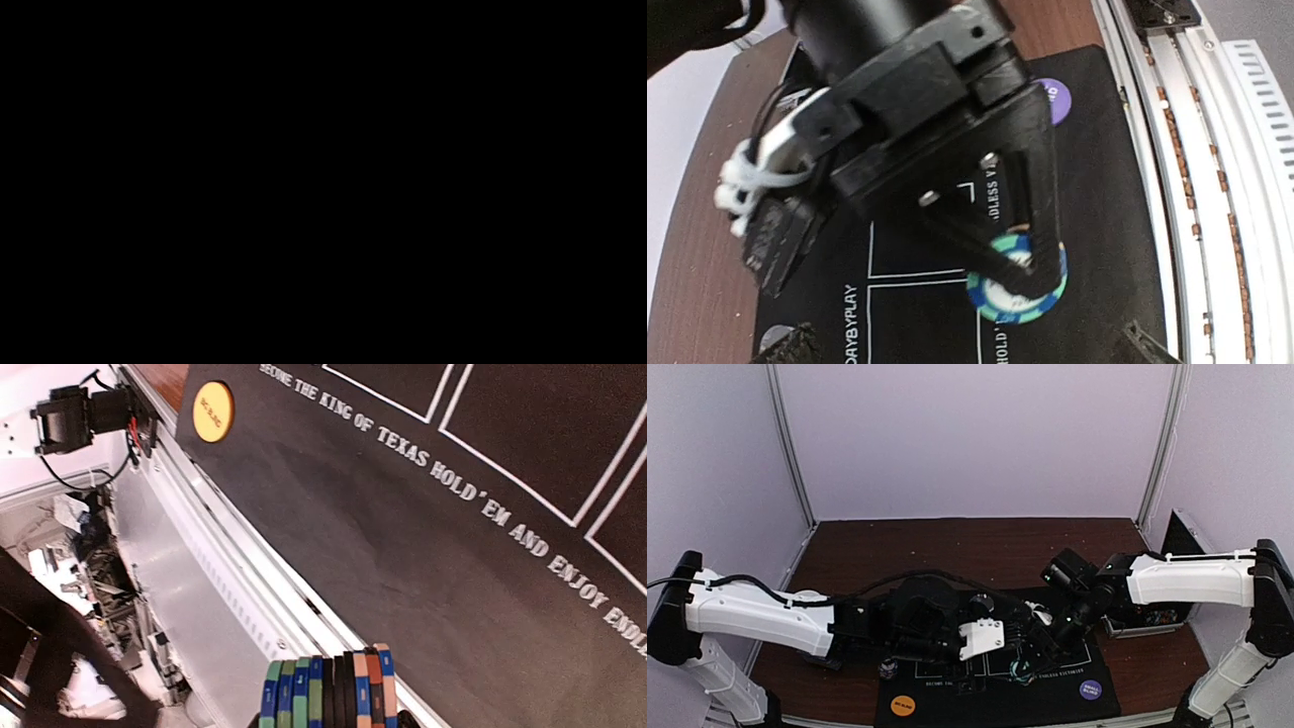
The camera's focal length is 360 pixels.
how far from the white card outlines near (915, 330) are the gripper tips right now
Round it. 7 inches
